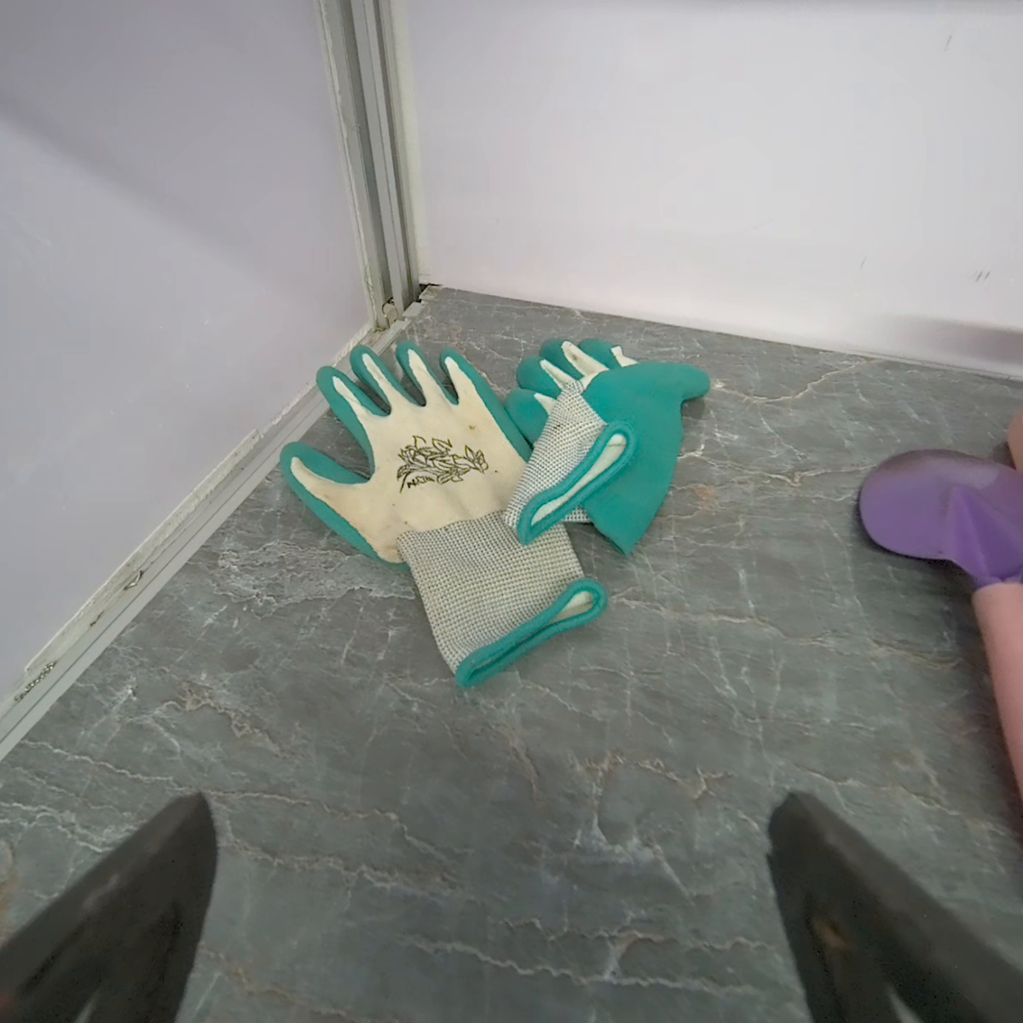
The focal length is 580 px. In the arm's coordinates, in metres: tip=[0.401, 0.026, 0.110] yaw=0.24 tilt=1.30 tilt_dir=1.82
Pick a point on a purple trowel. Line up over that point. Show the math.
Purple trowel: at (946, 505)
Spot straight below the gripper: (488, 974)
Error right in the picture ~ 0.195 m
Error up in the picture ~ 0.142 m
Picture right, in the arm's axes = (cos(yaw), sin(yaw)) = (cos(0.24), sin(0.24)) = (0.971, 0.238)
Picture up, in the arm's axes = (-sin(yaw), cos(yaw)) = (-0.238, 0.971)
Move = error right * picture right + error up * picture up = 0.195 * (0.971, 0.238) + 0.142 * (-0.238, 0.971) = (0.156, 0.184) m
Target = tip + move = (0.401, 0.026) + (0.156, 0.184) = (0.557, 0.210) m
Length of the move = sqrt(0.156**2 + 0.184**2) = 0.241 m
Lined up already (within 0.02 m)? 0.241 >= 0.02, so no
